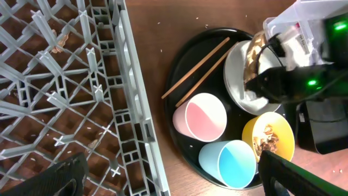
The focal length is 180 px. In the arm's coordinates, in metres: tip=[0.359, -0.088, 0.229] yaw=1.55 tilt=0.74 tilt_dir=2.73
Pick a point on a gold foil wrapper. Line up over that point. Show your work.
Gold foil wrapper: at (253, 54)
Going straight down, the gripper lands at: (128, 144)
Offset right in the picture ≈ 0.220 m
Offset up in the picture ≈ 0.175 m
Picture right, in the arm's axes = (cos(yaw), sin(yaw)) = (cos(1.55), sin(1.55)) = (0.021, 1.000)
Picture up, in the arm's axes = (-sin(yaw), cos(yaw)) = (-1.000, 0.021)
Move = offset right * picture right + offset up * picture up = 0.220 * (0.021, 1.000) + 0.175 * (-1.000, 0.021) = (-0.170, 0.224) m
Goal = tip + move = (0.359, -0.088) + (-0.170, 0.224) = (0.189, 0.136) m
Length of the move = sqrt((-0.170)^2 + 0.224^2) = 0.281 m
Lined up already (within 0.02 m)? 0.281 >= 0.02, so no
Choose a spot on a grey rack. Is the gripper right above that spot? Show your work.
Grey rack: at (71, 93)
Going straight down, the gripper lands at: (128, 144)
Offset right in the picture ≈ -0.099 m
Offset up in the picture ≈ 0.081 m
Picture right, in the arm's axes = (cos(yaw), sin(yaw)) = (cos(1.55), sin(1.55)) = (0.021, 1.000)
Picture up, in the arm's axes = (-sin(yaw), cos(yaw)) = (-1.000, 0.021)
Move = offset right * picture right + offset up * picture up = -0.099 * (0.021, 1.000) + 0.081 * (-1.000, 0.021) = (-0.083, -0.097) m
Goal = tip + move = (0.359, -0.088) + (-0.083, -0.097) = (0.276, -0.185) m
Length of the move = sqrt((-0.083)^2 + (-0.097)^2) = 0.128 m
Lined up (within 0.02 m)? 0.128 >= 0.02, so no
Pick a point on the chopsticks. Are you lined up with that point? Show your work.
Chopsticks: at (196, 67)
Going straight down, the gripper lands at: (128, 144)
Offset right in the picture ≈ 0.130 m
Offset up in the picture ≈ 0.160 m
Picture right, in the arm's axes = (cos(yaw), sin(yaw)) = (cos(1.55), sin(1.55)) = (0.021, 1.000)
Picture up, in the arm's axes = (-sin(yaw), cos(yaw)) = (-1.000, 0.021)
Move = offset right * picture right + offset up * picture up = 0.130 * (0.021, 1.000) + 0.160 * (-1.000, 0.021) = (-0.157, 0.133) m
Goal = tip + move = (0.359, -0.088) + (-0.157, 0.133) = (0.202, 0.045) m
Length of the move = sqrt((-0.157)^2 + 0.133^2) = 0.206 m
Lined up (within 0.02 m)? 0.206 >= 0.02, so no
